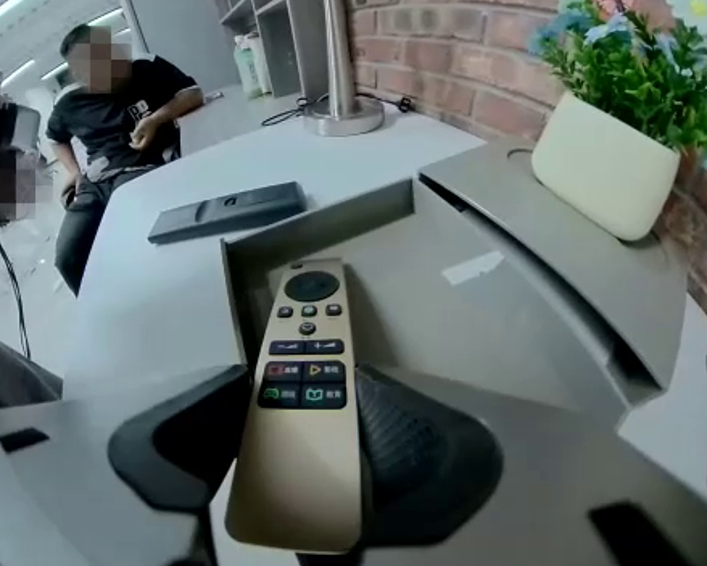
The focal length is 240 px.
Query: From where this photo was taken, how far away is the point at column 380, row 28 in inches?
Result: I'd estimate 13.6 inches.
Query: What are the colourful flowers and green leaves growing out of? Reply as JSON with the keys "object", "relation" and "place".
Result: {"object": "flowers", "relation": "in", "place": "pale cream pot"}
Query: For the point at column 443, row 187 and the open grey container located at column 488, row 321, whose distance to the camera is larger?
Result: The more distant is the point at column 443, row 187.
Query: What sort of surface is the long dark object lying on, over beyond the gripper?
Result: A white tabletop
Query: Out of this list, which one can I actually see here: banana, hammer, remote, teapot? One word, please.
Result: Remote
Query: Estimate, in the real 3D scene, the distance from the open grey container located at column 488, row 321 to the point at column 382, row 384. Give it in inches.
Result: Straight line: 4.6 inches.
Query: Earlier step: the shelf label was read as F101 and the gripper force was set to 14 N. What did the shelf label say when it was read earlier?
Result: The shelf label was read as F101.
